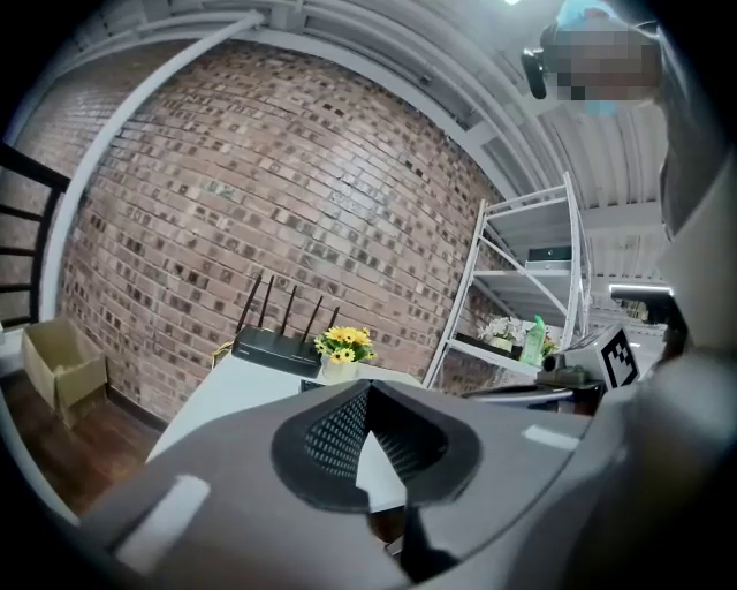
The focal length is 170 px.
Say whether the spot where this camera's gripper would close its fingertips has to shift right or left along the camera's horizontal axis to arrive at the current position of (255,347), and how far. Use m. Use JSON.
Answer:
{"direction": "left", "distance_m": 0.290}

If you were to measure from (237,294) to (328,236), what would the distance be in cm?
42.8

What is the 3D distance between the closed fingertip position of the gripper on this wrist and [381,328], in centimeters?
71.3

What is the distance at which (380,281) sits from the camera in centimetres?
79.4

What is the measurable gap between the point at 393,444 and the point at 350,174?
900 mm

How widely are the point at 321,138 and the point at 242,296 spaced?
2.590 ft

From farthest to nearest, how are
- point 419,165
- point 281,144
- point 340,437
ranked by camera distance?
point 419,165
point 281,144
point 340,437

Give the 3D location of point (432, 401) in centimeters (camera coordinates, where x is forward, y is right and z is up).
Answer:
(7.3, 3.2, -5.2)

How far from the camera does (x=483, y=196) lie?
107.5cm

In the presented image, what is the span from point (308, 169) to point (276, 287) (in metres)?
0.52

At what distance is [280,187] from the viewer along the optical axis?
0.61m

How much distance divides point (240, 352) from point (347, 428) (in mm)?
435

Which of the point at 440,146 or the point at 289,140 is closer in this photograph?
the point at 289,140

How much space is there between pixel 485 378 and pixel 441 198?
141.8 centimetres

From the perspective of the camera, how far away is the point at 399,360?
2.820ft

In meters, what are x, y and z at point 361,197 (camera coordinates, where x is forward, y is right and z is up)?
(0.737, -0.024, 0.439)

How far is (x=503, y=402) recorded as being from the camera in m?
0.11

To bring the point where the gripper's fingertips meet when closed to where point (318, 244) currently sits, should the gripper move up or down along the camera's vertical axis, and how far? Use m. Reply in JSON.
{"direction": "up", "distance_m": 0.252}

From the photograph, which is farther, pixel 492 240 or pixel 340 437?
pixel 492 240

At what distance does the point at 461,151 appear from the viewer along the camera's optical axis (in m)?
0.98

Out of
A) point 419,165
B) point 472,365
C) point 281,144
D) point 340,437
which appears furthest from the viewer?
point 472,365

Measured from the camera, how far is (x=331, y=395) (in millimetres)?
80

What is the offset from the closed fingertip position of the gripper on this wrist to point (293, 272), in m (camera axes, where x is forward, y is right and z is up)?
(0.543, -0.296, 0.136)

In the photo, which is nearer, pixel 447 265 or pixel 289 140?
pixel 289 140

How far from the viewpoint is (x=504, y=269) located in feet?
3.95

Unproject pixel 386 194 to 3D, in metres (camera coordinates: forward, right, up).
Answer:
(0.781, 0.098, 0.487)

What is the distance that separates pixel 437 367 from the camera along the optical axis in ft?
2.89
